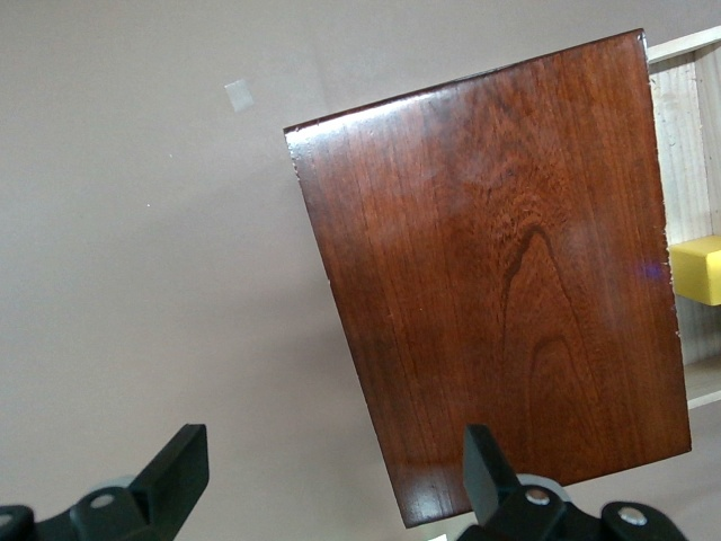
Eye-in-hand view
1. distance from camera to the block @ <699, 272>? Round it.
I'd estimate 0.39 m.
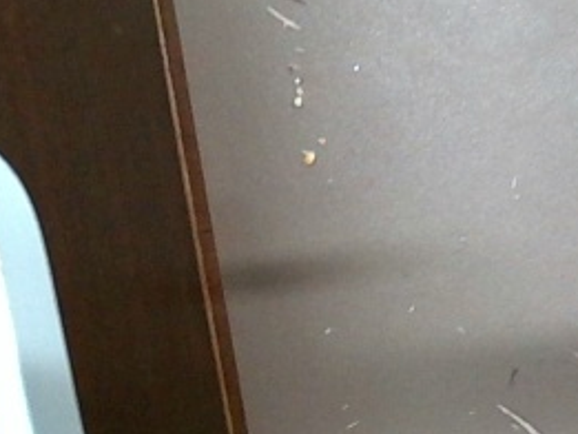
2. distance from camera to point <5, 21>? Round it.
I'd estimate 0.20 m.
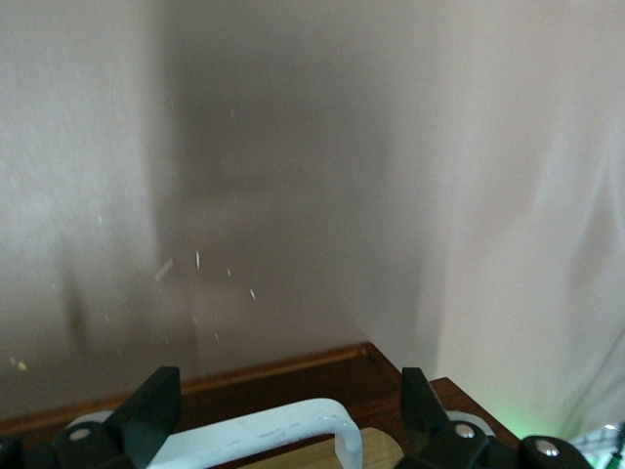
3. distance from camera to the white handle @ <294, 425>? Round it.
I'd estimate 0.14 m.
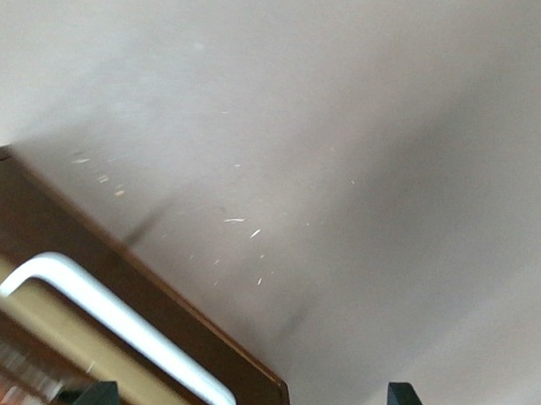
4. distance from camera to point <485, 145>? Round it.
I'd estimate 0.41 m.
